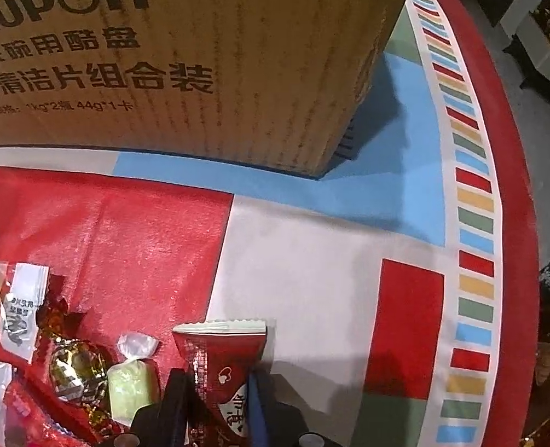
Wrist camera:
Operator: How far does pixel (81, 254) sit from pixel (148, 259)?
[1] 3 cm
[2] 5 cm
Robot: 1
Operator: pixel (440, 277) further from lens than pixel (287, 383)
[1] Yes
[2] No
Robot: 1
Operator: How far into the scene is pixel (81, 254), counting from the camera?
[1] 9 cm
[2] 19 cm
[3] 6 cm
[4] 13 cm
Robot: 4
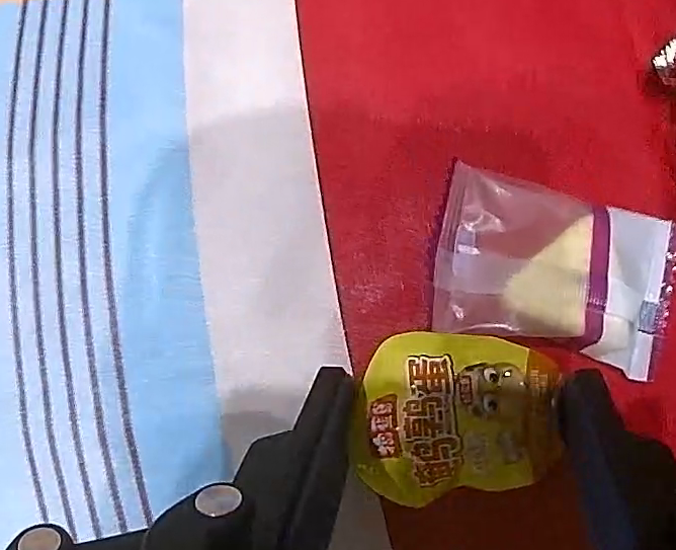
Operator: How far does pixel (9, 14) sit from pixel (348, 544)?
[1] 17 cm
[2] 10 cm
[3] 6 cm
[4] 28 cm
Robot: 1
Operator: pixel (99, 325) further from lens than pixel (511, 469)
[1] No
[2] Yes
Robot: 2
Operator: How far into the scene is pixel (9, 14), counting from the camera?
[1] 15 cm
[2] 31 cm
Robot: 1
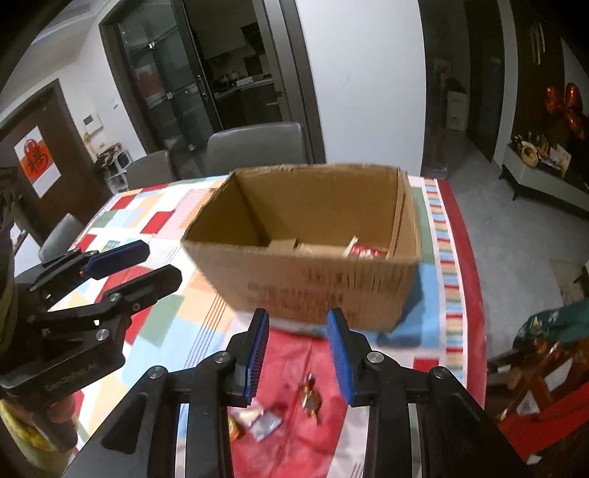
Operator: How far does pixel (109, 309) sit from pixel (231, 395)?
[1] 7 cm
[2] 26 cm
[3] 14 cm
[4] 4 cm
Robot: 1
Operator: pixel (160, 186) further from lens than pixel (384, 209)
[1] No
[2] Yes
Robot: 2
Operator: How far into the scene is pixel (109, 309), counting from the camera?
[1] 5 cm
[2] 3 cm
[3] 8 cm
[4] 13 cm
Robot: 3
